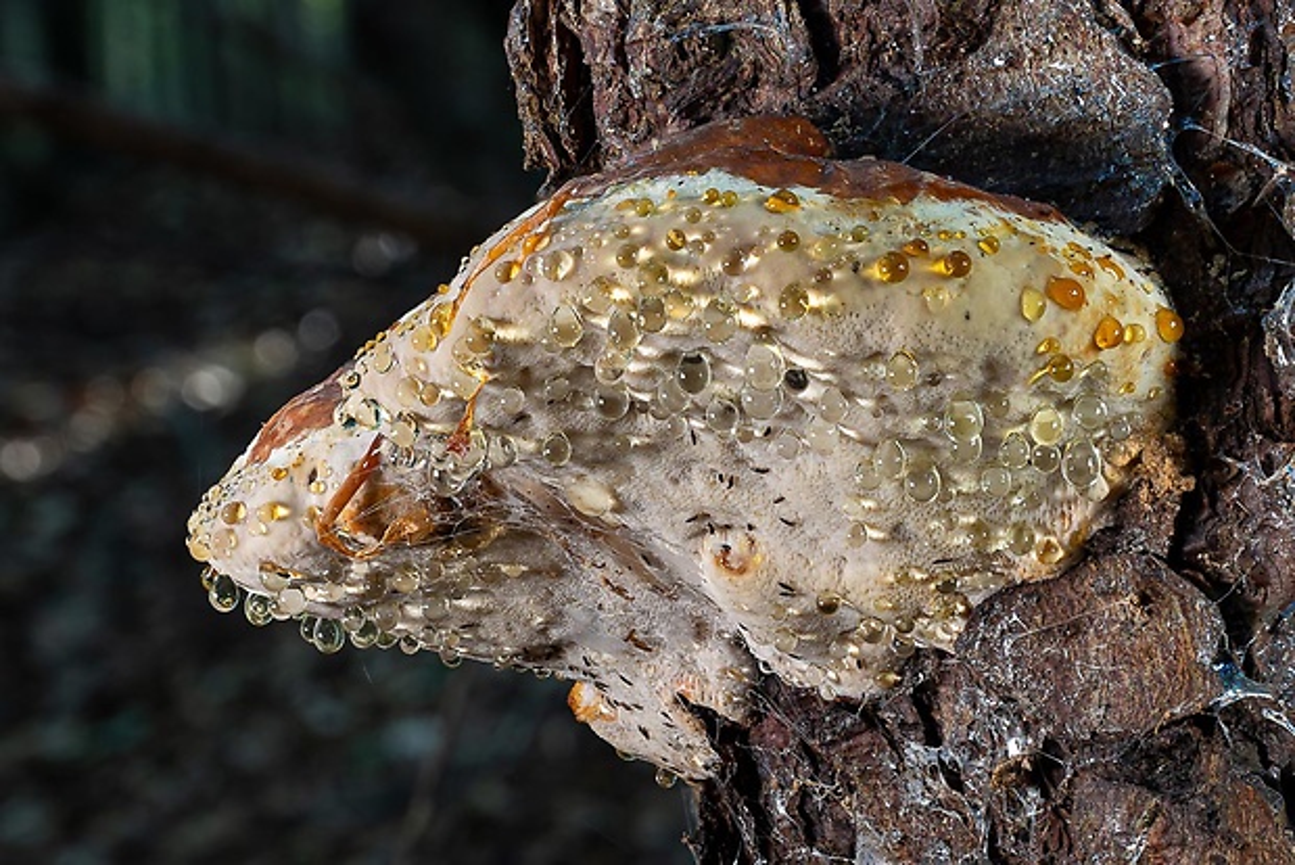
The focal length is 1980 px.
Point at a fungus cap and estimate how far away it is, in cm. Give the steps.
Pixel: (707, 435)
Endpoints: (197, 552), (1174, 326)
Size in the image = sqrt((1174 - 197)^2 + (552 - 326)^2) = 1003 px
True size ≈ 11.0 cm
Distance from the camera = focal length * true size / size in the image = 1980 * 11.0 / 1003 = 21.7 cm
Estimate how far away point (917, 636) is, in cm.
23.8
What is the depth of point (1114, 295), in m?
0.208
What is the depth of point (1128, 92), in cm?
23.1
